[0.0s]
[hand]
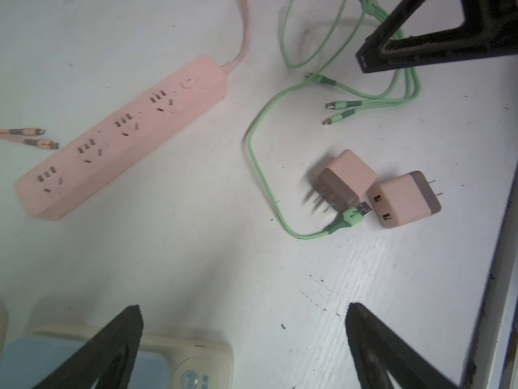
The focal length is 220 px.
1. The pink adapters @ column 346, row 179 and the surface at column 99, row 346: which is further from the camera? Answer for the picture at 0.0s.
the pink adapters @ column 346, row 179
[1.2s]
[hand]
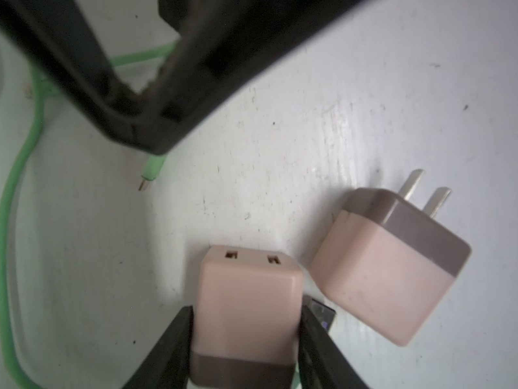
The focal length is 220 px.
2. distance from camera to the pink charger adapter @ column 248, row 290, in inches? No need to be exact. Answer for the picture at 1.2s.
3 in
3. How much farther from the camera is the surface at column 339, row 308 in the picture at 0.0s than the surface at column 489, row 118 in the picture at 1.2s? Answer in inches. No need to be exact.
4 in
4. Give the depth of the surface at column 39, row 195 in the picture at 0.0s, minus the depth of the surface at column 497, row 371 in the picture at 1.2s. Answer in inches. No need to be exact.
3 in
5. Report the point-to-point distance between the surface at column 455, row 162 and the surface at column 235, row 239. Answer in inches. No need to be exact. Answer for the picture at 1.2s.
4 in
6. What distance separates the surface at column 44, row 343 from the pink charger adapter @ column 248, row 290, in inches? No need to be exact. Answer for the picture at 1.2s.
4 in
